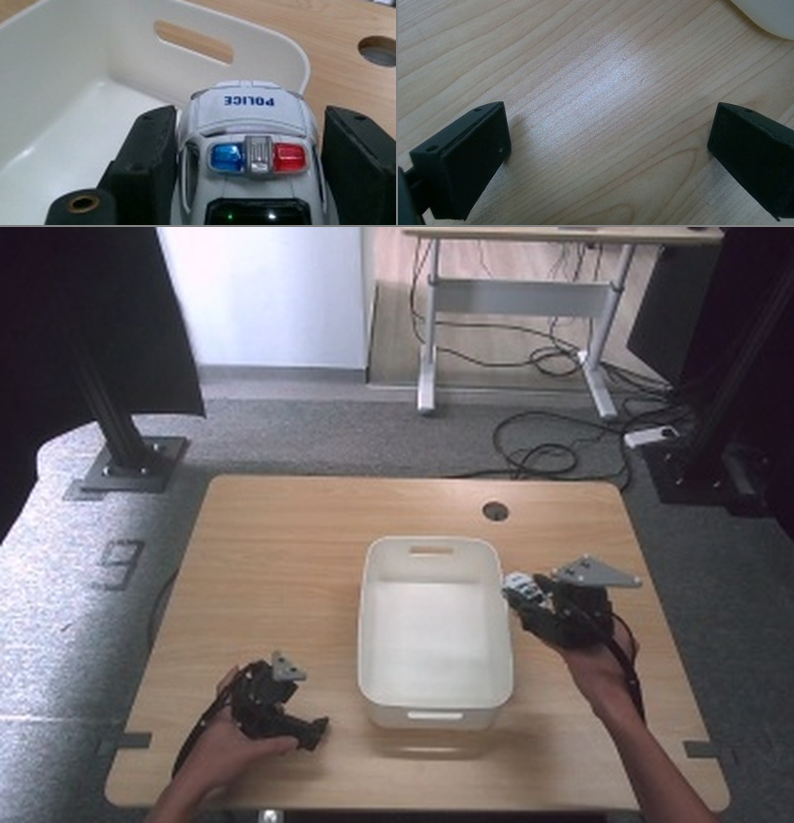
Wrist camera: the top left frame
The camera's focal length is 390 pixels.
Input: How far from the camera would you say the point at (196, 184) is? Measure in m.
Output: It's about 0.080 m away.
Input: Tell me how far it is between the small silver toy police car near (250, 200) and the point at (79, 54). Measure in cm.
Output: Looks like 28.0 cm.
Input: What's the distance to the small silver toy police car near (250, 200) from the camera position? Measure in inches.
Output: 3.0 in from the camera.
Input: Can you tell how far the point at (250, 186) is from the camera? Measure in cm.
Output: I'd say 7.7 cm.
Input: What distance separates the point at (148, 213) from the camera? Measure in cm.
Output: I'd say 7.1 cm.
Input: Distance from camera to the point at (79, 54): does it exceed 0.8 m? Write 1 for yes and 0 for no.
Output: 0
